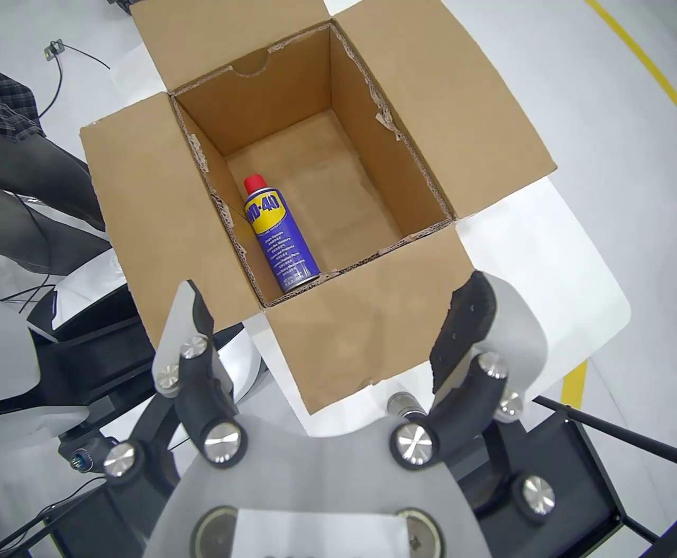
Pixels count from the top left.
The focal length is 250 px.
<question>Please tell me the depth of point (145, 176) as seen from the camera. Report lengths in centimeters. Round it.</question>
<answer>about 28 cm</answer>
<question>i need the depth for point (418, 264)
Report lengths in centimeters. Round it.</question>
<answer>about 27 cm</answer>
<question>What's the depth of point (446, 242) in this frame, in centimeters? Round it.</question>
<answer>about 27 cm</answer>
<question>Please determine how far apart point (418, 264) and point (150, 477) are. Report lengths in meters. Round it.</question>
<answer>about 0.26 m</answer>
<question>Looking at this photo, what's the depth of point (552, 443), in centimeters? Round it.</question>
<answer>about 58 cm</answer>
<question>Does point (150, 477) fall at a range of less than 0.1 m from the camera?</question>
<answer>yep</answer>
